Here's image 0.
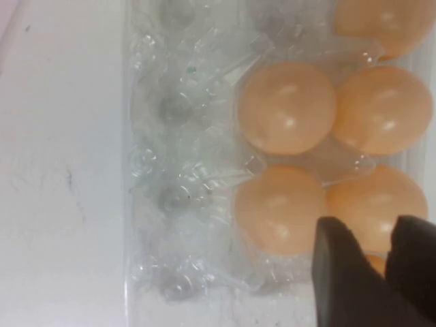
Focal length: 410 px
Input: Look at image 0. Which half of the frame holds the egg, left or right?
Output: Right
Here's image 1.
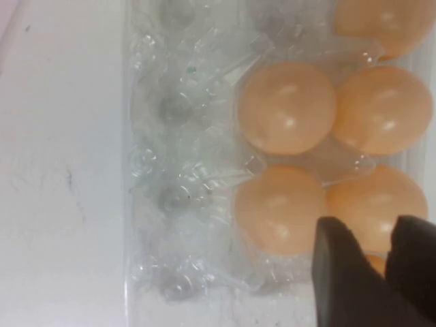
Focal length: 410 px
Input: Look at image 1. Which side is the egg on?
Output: Right
